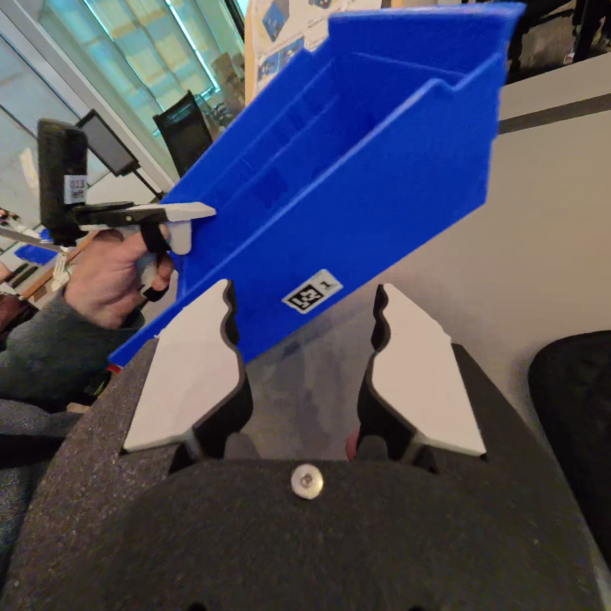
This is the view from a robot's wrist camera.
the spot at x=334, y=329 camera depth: 0.32 m
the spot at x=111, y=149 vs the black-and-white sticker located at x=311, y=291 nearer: the black-and-white sticker located at x=311, y=291
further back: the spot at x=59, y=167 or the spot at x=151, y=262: the spot at x=151, y=262
